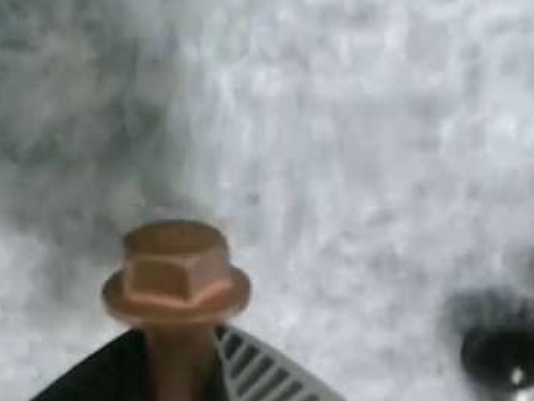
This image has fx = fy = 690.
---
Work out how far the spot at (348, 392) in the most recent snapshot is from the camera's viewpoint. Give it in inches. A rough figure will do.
6 inches

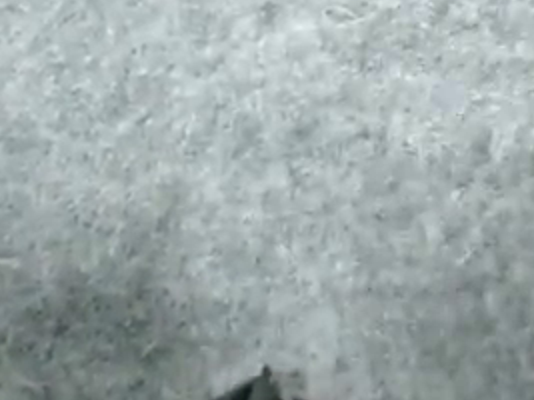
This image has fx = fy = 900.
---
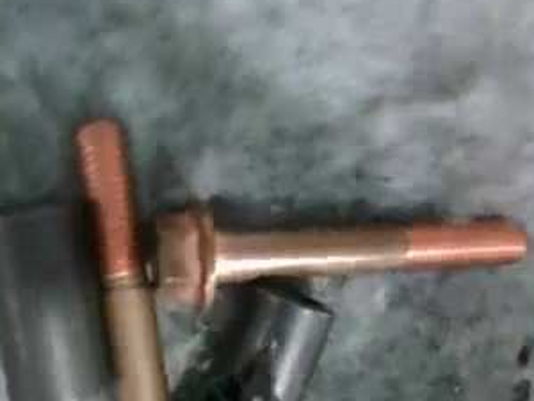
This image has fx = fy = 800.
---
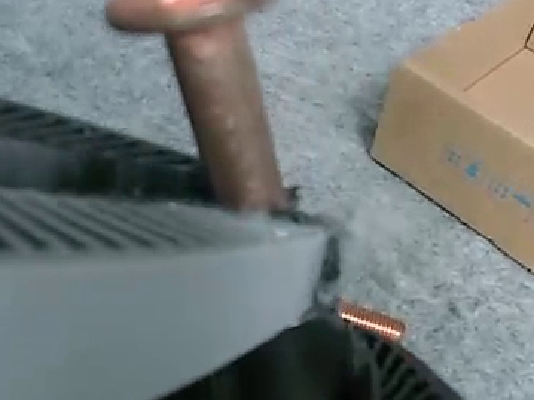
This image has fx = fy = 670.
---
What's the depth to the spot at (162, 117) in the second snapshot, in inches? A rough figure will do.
7 inches

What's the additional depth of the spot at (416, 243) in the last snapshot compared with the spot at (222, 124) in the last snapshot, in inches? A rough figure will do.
7 inches

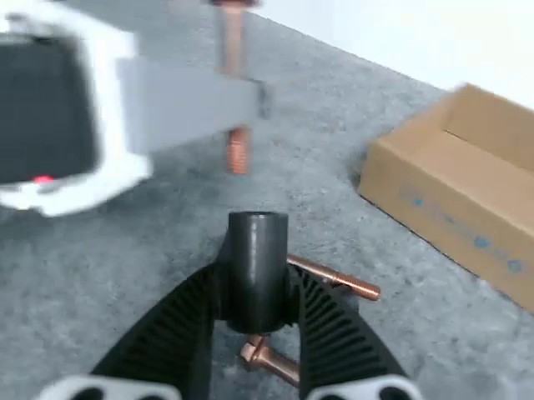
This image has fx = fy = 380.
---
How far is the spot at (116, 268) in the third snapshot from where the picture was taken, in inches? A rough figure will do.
6 inches

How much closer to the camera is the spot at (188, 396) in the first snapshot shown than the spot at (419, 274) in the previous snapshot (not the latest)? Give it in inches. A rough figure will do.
6 inches

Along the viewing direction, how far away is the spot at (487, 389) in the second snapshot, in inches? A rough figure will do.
6 inches

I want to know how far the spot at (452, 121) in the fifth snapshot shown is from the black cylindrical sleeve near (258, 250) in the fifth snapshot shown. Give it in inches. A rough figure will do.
12 inches

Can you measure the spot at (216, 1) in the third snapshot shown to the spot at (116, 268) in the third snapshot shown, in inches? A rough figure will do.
2 inches

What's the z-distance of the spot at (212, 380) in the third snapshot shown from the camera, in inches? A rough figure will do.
5 inches

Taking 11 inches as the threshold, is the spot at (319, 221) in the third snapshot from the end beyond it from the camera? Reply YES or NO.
NO

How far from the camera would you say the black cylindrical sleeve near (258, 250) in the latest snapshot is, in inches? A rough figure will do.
5 inches

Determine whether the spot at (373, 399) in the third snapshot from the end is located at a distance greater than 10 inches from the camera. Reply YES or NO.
NO

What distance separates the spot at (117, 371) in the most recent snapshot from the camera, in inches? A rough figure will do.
3 inches

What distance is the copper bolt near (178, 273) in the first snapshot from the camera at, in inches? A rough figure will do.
4 inches

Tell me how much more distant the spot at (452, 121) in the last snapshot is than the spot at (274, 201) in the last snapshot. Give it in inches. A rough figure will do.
3 inches

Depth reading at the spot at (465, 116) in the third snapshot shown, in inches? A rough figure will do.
6 inches

